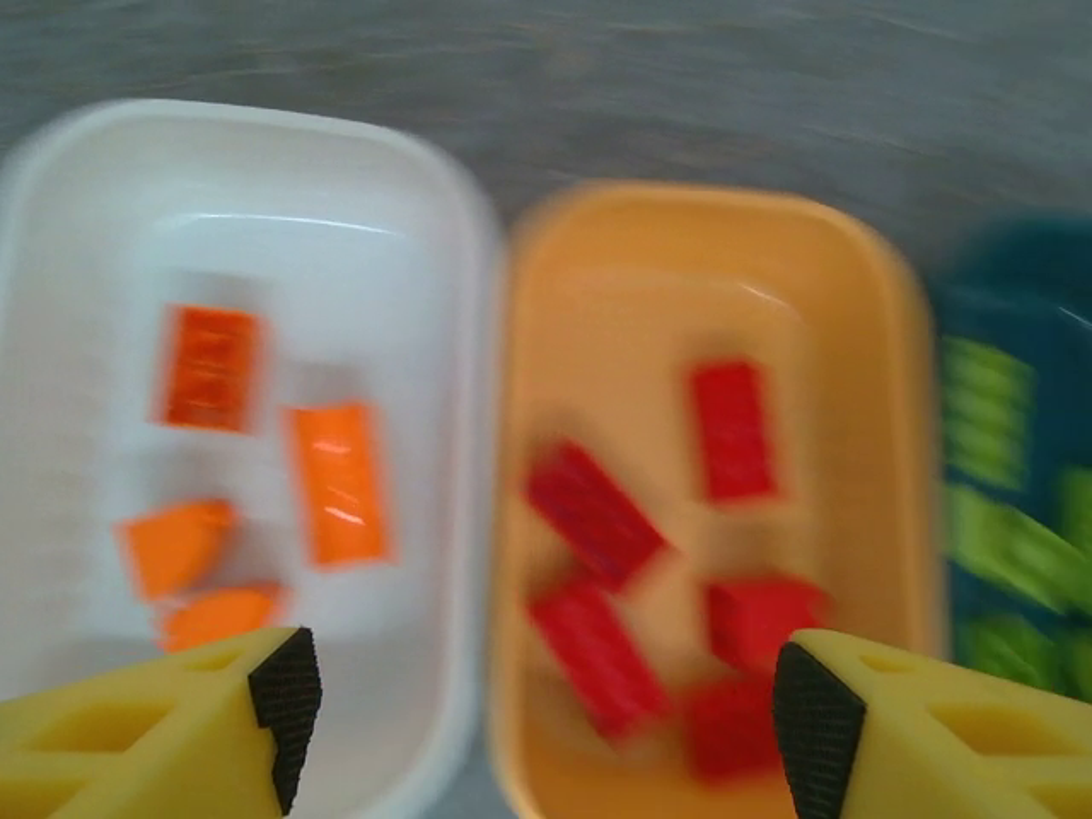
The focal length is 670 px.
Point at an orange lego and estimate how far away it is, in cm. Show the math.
Position in the image: (214, 348)
Edge pixels: (203, 429), (217, 308)
Apparent span = √((217 − 203)² + (429 − 308)²) = 122 px
True span ≈ 4.7 cm
Distance = focal length × true span / apparent span = 670 × 4.7 / 122 = 25.8 cm
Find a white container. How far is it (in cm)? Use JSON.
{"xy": [335, 229], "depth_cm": 28.5}
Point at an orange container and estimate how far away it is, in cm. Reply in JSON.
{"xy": [642, 282], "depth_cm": 31.1}
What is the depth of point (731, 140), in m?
0.33
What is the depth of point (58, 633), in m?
0.26
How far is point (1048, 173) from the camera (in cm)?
36.2
